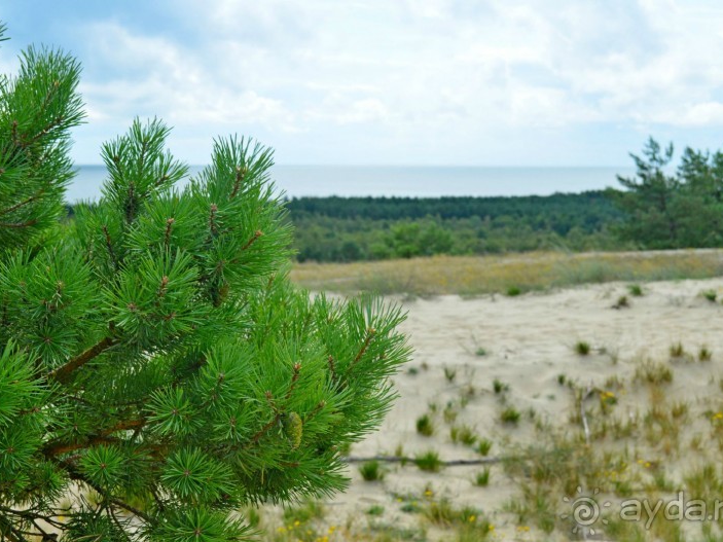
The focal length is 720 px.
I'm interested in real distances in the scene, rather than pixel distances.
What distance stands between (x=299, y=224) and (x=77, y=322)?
58.3 meters

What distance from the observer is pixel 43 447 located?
2139 millimetres

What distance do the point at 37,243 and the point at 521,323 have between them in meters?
8.08

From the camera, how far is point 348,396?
210 cm

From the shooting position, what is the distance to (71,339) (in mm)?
1813

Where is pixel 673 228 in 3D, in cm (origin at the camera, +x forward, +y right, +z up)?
(3661, 1572, 213)

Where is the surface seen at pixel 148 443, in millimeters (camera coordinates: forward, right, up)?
(2046, -611, -496)

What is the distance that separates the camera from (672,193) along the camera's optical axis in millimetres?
37719

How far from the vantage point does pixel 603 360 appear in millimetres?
7556

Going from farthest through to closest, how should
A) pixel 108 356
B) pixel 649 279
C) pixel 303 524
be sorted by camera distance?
pixel 649 279 > pixel 303 524 > pixel 108 356

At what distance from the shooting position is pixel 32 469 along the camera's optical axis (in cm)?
201

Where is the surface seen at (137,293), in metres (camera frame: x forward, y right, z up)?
(1.75, -0.55, -0.06)

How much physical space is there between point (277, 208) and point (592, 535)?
3.55 m

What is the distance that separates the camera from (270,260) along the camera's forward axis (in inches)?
78.7

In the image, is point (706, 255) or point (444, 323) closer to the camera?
point (444, 323)

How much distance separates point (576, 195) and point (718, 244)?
39.5 metres

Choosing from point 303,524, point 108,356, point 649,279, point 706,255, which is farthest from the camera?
point 706,255

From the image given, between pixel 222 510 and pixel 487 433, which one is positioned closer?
pixel 222 510

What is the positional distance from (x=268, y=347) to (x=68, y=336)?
1.77ft

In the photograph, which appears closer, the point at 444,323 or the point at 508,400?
the point at 508,400

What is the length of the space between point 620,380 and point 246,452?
5978 mm

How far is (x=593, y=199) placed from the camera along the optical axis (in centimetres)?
7240

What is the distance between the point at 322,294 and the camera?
7.81 ft
